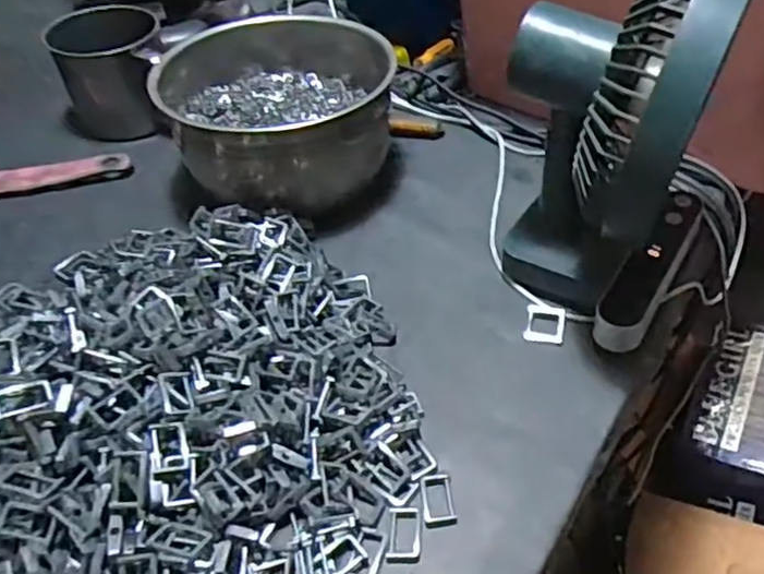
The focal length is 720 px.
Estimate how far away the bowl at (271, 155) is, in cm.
53.7
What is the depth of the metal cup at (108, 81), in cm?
60.8
